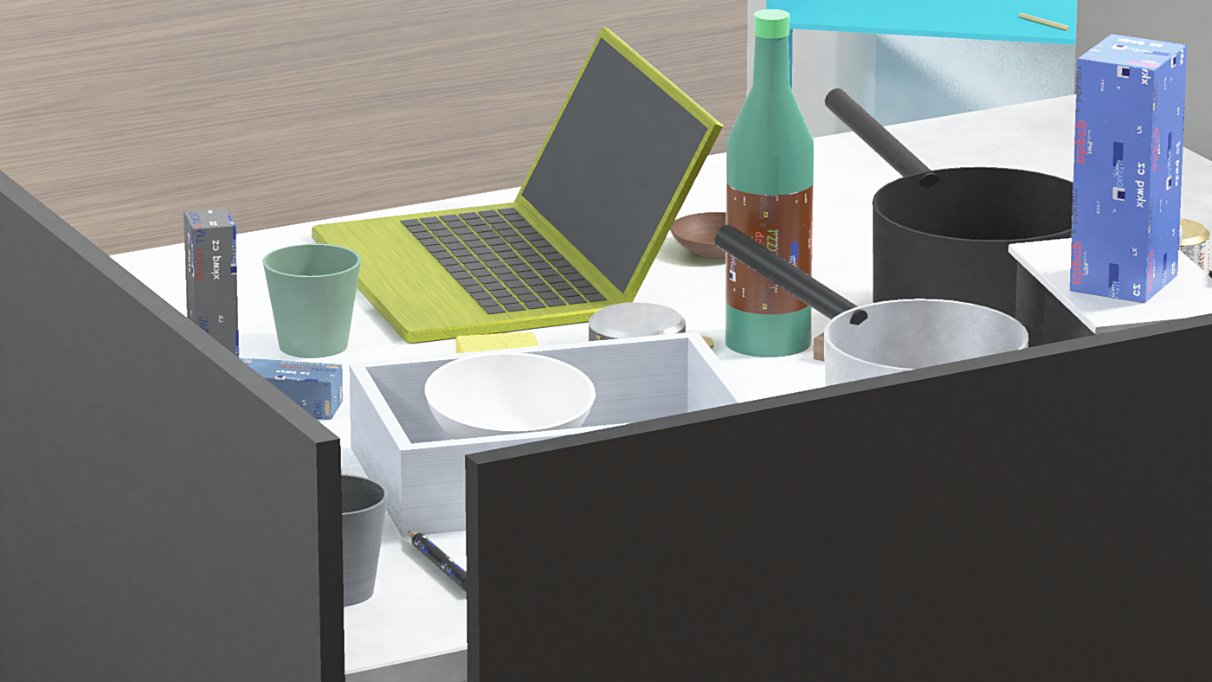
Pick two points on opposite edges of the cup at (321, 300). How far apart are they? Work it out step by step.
Actual size ~ 7.3 cm
Edges: (270, 300), (354, 300)
Size in the image = 354 - 270 = 84 px
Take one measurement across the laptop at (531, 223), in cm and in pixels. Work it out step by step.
Actual size ~ 33.9 cm
Edges: (388, 322), (700, 107)
Size in the image = sqrt((700 - 388)**2 + (322 - 107)**2) = 379 px
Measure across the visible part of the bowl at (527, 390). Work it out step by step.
Actual size ~ 13.6 cm
Edges: (427, 400), (592, 385)
Size in the image = sqrt((592 - 427)**2 + (400 - 385)**2) = 166 px
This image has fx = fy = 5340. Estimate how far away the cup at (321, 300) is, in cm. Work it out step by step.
Depth = focal length * actual size / size in the image = 5340 * 7.3 / 84 = 464.1 cm
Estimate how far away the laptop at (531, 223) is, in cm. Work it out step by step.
Depth = focal length * actual size / size in the image = 5340 * 33.9 / 379 = 477.6 cm
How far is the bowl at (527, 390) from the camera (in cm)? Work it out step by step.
Depth = focal length * actual size / size in the image = 5340 * 13.6 / 166 = 437.5 cm
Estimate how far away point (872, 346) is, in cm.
451.8
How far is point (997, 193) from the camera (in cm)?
478.5
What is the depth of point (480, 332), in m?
4.703
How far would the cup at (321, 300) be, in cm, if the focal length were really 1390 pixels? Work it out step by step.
Depth = focal length * actual size / size in the image = 1390 * 7.3 / 84 = 120.8 cm
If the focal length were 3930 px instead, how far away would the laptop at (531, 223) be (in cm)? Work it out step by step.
Depth = focal length * actual size / size in the image = 3930 * 33.9 / 379 = 351.5 cm
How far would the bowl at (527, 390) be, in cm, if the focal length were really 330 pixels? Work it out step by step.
Depth = focal length * actual size / size in the image = 330 * 13.6 / 166 = 27.0 cm
